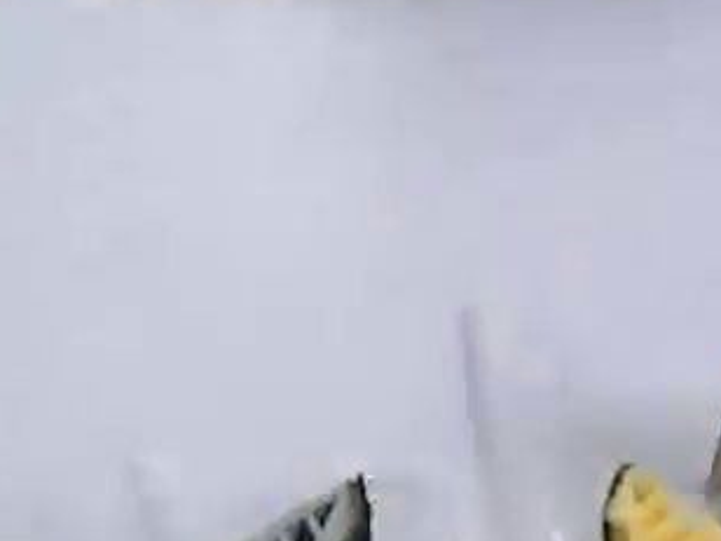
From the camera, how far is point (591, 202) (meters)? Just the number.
0.367
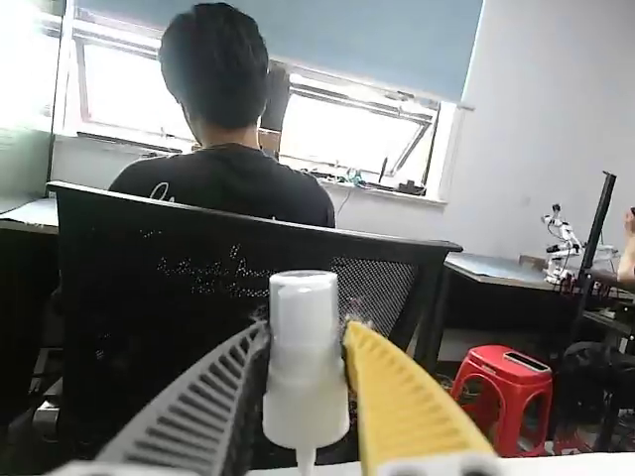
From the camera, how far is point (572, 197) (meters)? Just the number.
2.342
